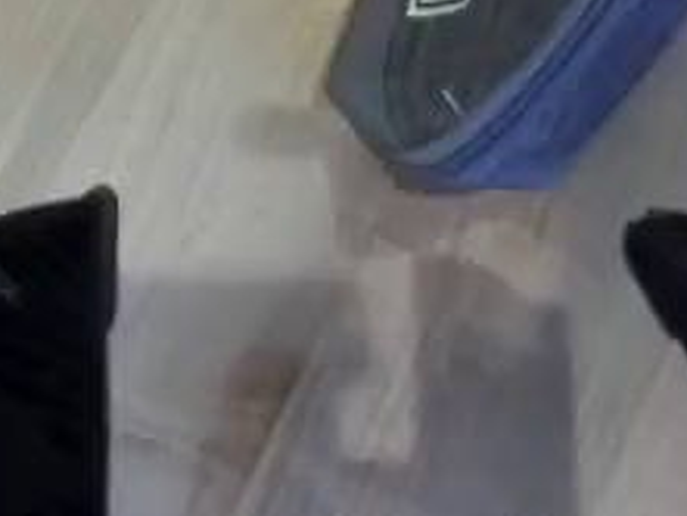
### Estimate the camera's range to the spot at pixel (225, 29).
The depth is 346 mm.

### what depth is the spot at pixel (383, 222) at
348 mm from the camera.

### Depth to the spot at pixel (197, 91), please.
Looks like 342 mm.

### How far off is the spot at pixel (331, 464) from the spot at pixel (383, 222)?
Roughly 73 mm in a straight line.

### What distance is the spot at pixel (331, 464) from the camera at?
About 336 mm from the camera.

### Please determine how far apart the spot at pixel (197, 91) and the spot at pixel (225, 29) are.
That's roughly 22 mm.

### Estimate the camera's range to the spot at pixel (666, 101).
372 mm or so.

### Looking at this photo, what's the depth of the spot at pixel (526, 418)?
349 mm from the camera.

